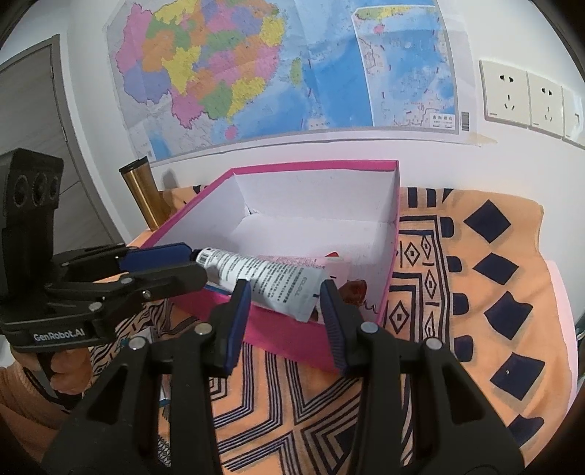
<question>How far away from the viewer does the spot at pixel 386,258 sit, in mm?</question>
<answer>About 274 millimeters.</answer>
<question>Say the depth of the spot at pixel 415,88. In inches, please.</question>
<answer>About 8.7 inches.</answer>
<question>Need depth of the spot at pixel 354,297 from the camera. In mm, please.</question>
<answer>About 200 millimeters.</answer>
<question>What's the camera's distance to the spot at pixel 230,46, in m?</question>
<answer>About 0.298 meters.</answer>
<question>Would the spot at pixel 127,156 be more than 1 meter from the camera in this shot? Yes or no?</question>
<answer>No.</answer>
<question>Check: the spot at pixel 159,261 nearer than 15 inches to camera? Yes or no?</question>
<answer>Yes.</answer>
